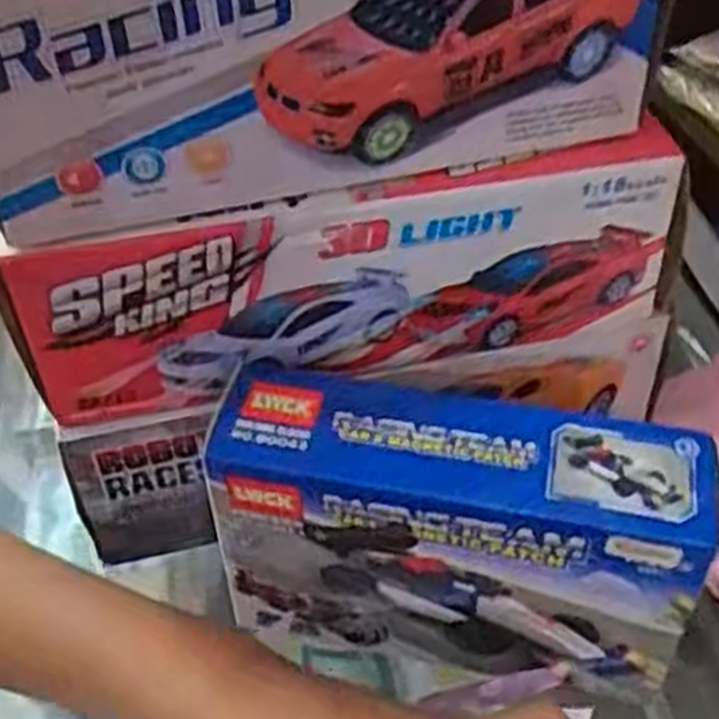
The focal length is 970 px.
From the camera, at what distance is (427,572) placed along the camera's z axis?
29.7 cm

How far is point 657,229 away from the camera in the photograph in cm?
31.2

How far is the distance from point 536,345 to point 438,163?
8.3cm

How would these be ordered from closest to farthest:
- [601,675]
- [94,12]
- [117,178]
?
[94,12] < [117,178] < [601,675]

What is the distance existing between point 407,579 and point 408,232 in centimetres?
10.7

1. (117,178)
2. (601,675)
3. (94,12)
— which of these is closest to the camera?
(94,12)

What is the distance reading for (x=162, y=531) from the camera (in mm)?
357

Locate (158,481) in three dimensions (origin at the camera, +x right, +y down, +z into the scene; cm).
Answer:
(-6.9, 4.2, 33.8)

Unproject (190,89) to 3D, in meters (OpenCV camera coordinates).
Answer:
(-0.043, -0.069, 0.246)

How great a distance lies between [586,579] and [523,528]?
27 mm

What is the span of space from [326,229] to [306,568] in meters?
0.107

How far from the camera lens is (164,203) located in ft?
0.881

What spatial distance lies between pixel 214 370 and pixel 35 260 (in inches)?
2.66

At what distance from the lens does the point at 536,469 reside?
0.910ft

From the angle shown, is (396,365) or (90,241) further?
(396,365)

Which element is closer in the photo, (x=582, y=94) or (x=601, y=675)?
(x=582, y=94)

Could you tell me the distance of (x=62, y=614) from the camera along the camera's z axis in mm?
279

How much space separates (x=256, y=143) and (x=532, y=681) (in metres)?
0.193

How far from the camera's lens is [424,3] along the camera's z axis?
0.250 m

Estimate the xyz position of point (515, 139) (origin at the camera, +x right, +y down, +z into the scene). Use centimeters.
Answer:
(4.7, -6.6, 28.8)

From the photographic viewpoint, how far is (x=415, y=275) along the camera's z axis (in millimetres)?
303

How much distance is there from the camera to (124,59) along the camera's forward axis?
23.5 cm

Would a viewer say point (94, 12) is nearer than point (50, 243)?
Yes
